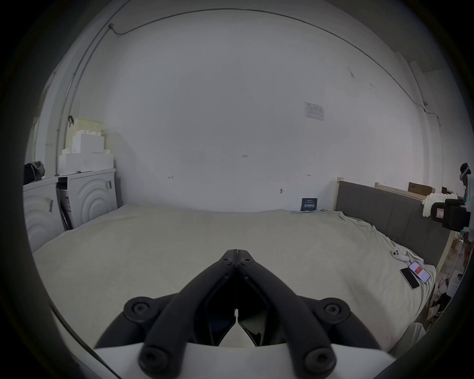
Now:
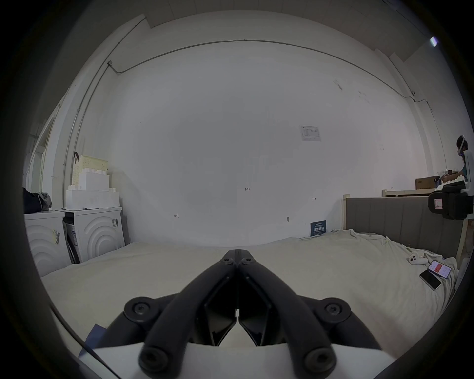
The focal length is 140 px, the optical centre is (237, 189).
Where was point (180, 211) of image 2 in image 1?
[175, 173]
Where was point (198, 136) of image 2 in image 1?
[200, 98]
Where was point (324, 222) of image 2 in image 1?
[315, 200]
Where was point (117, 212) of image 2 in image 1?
[111, 173]
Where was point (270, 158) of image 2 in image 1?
[272, 128]
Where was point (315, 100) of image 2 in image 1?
[324, 81]
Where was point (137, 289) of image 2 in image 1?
[130, 250]
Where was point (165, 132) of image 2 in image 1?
[165, 92]
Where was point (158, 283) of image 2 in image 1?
[152, 244]
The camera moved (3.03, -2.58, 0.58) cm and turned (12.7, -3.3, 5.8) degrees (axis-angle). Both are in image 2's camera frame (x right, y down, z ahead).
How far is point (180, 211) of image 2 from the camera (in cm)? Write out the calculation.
Match in image 1: (175, 173)
Lens distortion: small
Without the rotation = (175, 173) rotated by (-12.7, 3.3, -5.8) degrees = (184, 210)
Parallax in x = 184 - 180 = 4 px, too small to triangulate
Depth by eye ≈ 116.9 cm
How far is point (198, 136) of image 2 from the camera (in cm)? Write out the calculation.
Match in image 1: (200, 98)
Lens distortion: too large to triangulate
Depth by eye ≈ 119.9 cm
